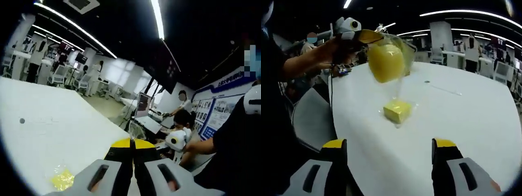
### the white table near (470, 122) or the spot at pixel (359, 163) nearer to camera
the spot at pixel (359, 163)

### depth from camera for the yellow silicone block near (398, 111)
0.330 m

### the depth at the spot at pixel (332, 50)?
0.209 m

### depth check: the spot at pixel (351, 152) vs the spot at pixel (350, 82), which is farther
the spot at pixel (350, 82)

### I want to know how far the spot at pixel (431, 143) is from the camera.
0.240 m

